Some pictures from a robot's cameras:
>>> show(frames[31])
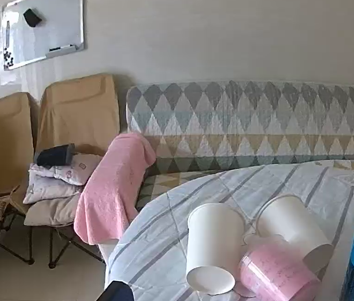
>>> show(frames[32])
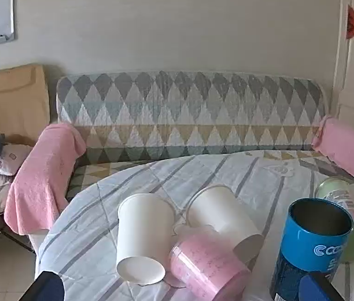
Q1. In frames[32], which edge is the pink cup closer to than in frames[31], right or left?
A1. left

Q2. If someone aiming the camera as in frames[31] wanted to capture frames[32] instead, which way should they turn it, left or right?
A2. right

